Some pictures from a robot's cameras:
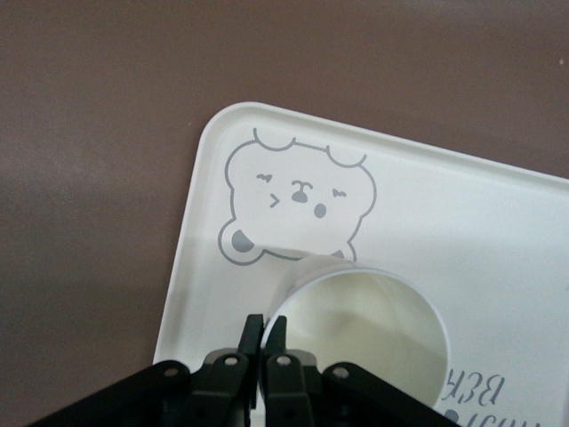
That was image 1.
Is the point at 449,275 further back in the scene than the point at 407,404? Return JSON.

{"estimate": true}

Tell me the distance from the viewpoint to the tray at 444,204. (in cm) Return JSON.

{"estimate_cm": 24.3}

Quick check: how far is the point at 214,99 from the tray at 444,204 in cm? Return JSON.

{"estimate_cm": 17.5}

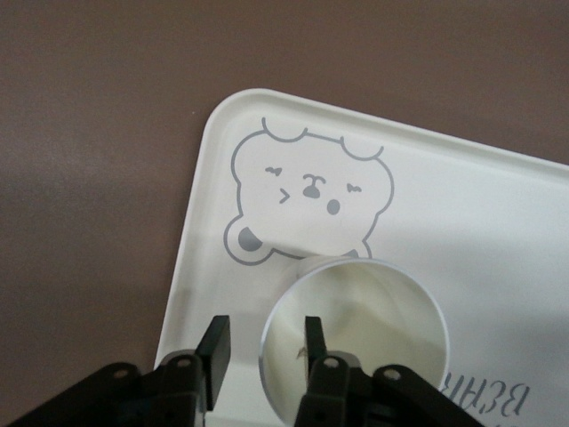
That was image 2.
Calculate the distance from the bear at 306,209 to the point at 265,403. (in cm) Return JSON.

{"estimate_cm": 12.4}

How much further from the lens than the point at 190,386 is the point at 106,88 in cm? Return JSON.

{"estimate_cm": 10.3}

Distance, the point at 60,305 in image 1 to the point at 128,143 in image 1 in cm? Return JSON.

{"estimate_cm": 11.2}

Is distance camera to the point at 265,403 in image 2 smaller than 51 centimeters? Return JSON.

{"estimate": true}

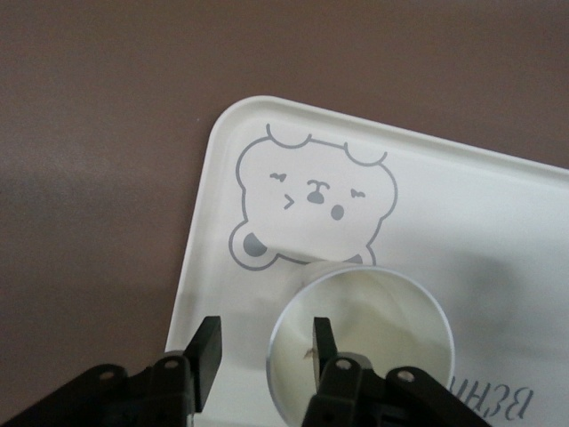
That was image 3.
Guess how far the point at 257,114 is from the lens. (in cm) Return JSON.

{"estimate_cm": 21.0}

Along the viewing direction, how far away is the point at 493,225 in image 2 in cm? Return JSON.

{"estimate_cm": 22.7}

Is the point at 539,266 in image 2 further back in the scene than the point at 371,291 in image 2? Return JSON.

{"estimate": true}

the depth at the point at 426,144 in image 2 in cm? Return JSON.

{"estimate_cm": 22.0}

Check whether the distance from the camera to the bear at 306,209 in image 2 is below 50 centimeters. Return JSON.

{"estimate": true}

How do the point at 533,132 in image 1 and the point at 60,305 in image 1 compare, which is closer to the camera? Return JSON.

{"estimate": "point at 60,305 in image 1"}

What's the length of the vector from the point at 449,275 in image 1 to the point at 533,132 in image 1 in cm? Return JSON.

{"estimate_cm": 12.4}

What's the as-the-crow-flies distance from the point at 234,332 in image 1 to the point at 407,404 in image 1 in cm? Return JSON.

{"estimate_cm": 15.1}

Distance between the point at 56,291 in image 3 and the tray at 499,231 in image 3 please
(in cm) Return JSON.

{"estimate_cm": 28.4}

